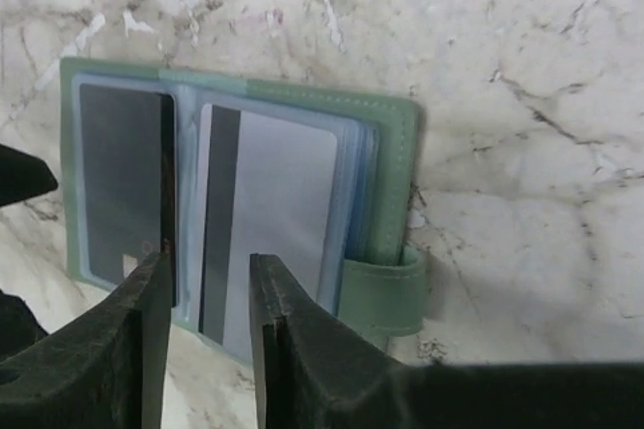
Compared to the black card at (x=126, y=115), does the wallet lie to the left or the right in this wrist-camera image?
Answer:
right
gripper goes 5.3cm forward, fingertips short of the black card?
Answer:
yes
